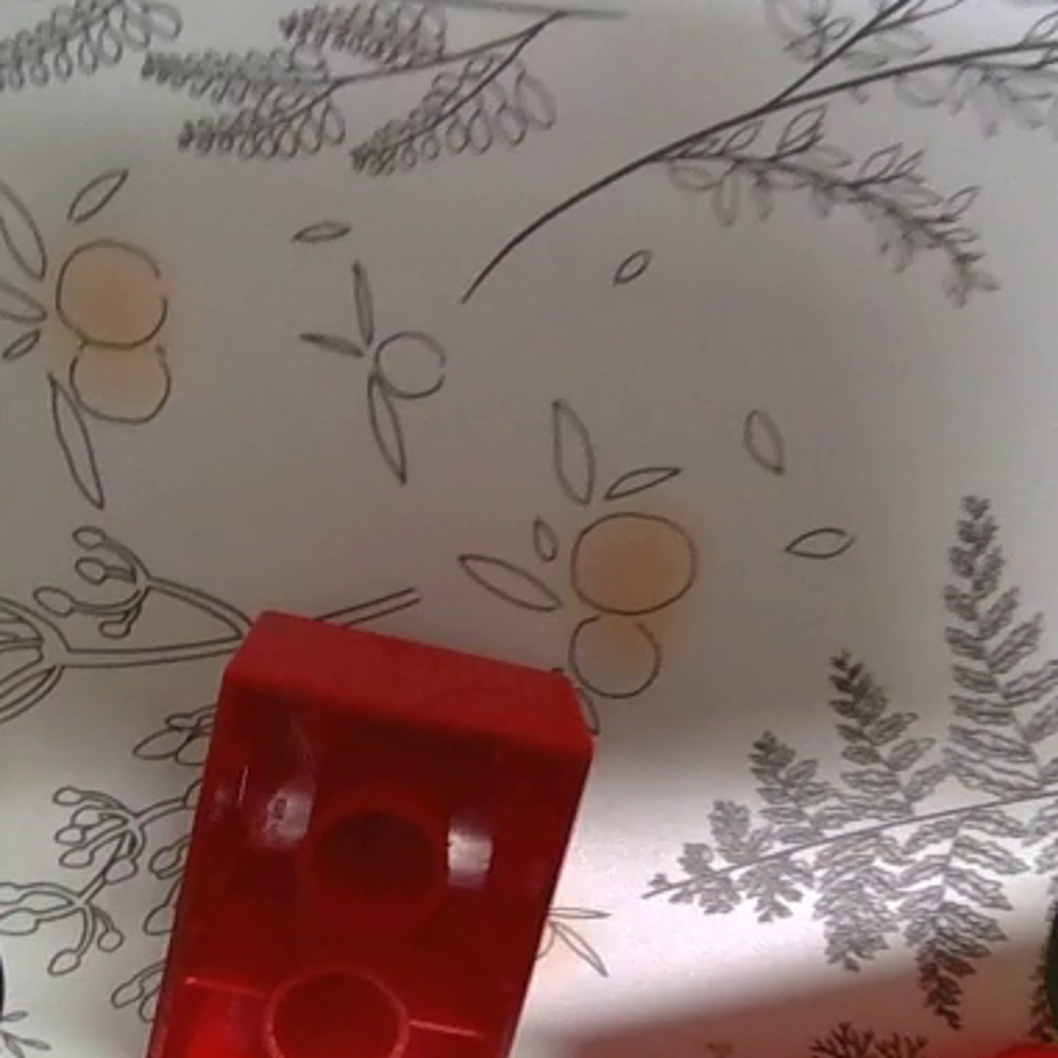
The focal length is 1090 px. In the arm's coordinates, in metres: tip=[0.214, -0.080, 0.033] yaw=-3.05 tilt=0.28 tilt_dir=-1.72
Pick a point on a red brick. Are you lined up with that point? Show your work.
Red brick: at (357, 950)
Where the gripper would land: (516, 906)
Error right in the picture: about -0.014 m
Error up in the picture: about -0.004 m
Picture right, in the arm's axes = (cos(yaw), sin(yaw)) = (cos(-3.05), sin(-3.05)) = (-0.996, -0.091)
Picture up, in the arm's axes = (-sin(yaw), cos(yaw)) = (0.091, -0.996)
Move = error right * picture right + error up * picture up = -0.014 * (-0.996, -0.091) + (-0.004) * (0.091, -0.996) = (0.014, 0.005) m
New position = tip + move = (0.214, -0.080) + (0.014, 0.005) = (0.228, -0.075) m
Distance to move = sqrt(0.014^2 + 0.005^2) = 0.015 m
Lined up (within 0.02 m)? 0.015 < 0.02, so yes
